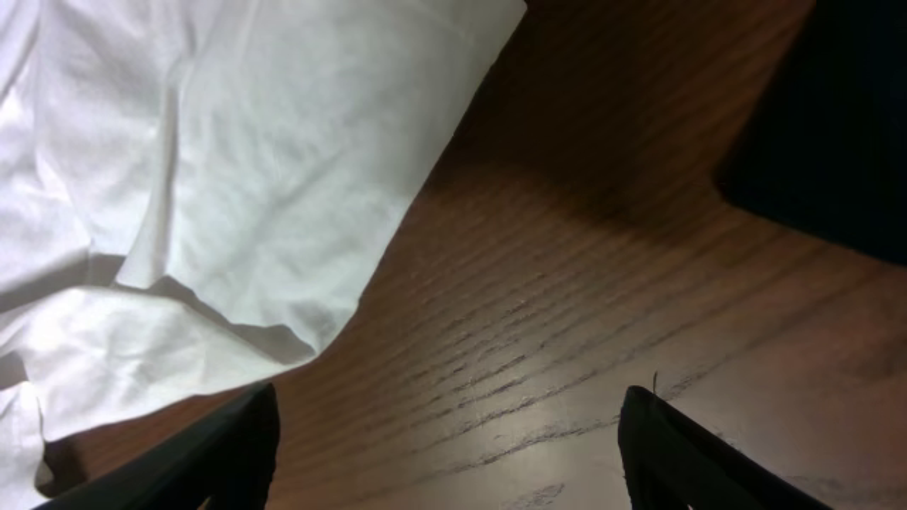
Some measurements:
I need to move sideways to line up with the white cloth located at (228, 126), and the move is 85 mm to the left.
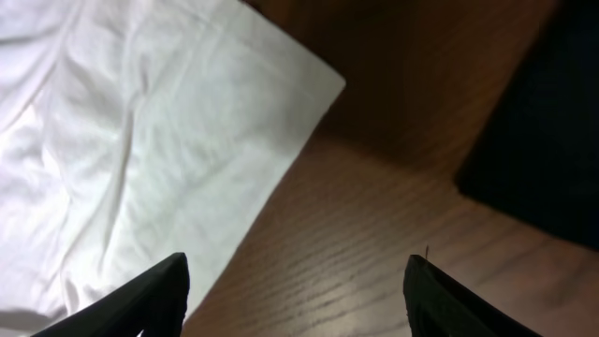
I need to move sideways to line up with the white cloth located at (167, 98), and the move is 81 mm to the left.
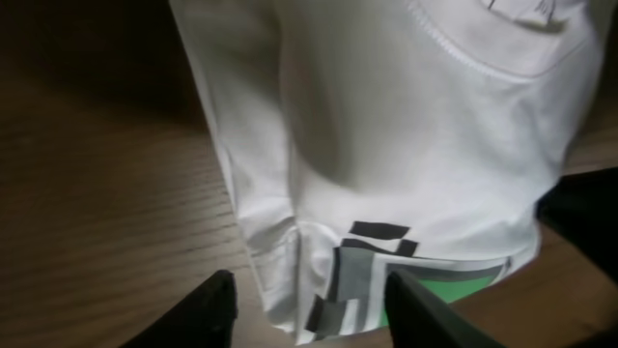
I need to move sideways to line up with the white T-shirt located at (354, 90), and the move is 18 mm to the right.
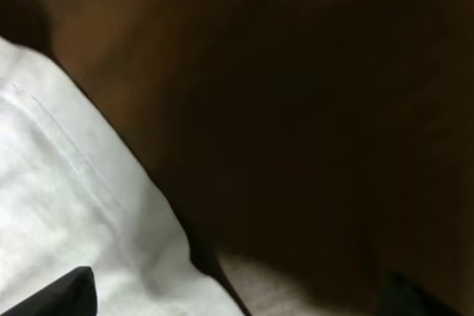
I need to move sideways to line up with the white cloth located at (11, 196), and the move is 78 mm to the left.
